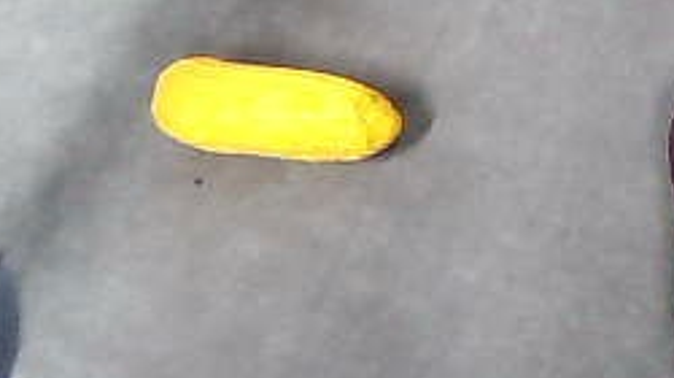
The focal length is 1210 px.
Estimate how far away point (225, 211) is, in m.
0.578
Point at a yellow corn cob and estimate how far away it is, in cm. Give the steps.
Pixel: (219, 106)
Opposite edges: (271, 156), (282, 68)
Apparent size = √((282 - 271)² + (156 - 68)²) = 89 px
True size ≈ 4.0 cm
Distance from the camera = focal length × true size / apparent size = 1210 × 4.0 / 89 = 54.4 cm
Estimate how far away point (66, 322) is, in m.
0.591
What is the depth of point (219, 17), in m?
0.639
